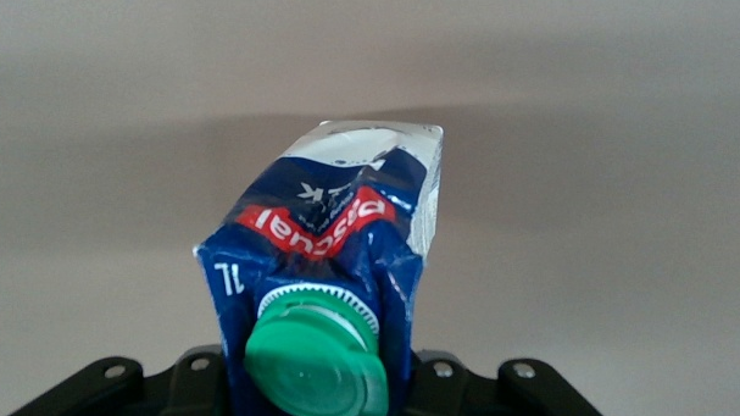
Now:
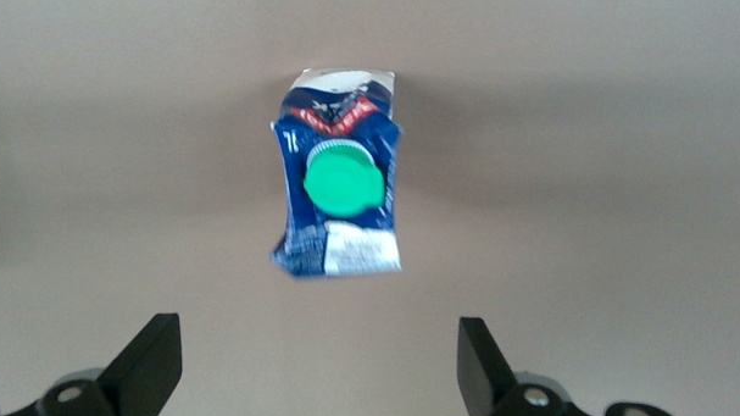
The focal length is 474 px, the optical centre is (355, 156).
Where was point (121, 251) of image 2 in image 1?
[44, 280]
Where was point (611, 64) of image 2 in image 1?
[591, 64]
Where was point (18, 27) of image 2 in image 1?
out of view
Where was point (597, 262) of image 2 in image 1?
[571, 273]
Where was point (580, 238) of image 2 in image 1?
[554, 249]
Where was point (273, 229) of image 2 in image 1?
hidden
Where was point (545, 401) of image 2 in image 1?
on the gripper
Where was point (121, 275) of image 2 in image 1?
[46, 304]
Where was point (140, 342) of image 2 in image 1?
on the gripper
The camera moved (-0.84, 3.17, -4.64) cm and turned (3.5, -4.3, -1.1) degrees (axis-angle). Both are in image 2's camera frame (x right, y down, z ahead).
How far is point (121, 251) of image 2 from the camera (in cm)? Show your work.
Match in image 1: (44, 280)
Lens distortion: small
Without the rotation = (44, 280) rotated by (-3.5, 4.3, 1.1) degrees = (85, 300)
Shift in y = 300 - 251 = 49 px
Pixels from centre = 300 - 156 = 144 px
Depth = (focal length * move down - pixels from centre * move ahead) / shift = (474 * 3.17 - 144 * (-4.64)) / 49 = (1502.58 - (-668.16)) / 49 = 2170.74 / 49 = 44.3 cm
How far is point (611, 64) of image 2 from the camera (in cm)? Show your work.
Match in image 1: (591, 64)
Lens distortion: small
Without the rotation = (591, 64) rotated by (-3.5, 4.3, 1.1) degrees = (636, 96)
Shift in y = 96 - 64 = 32 px
Pixels from centre = 96 - 156 = -60 px
Depth = (focal length * move down - pixels from centre * move ahead) / shift = (474 * 3.17 - (-60) * (-4.64)) / 32 = (1502.58 - 278.4) / 32 = 1224.18 / 32 = 38.3 cm
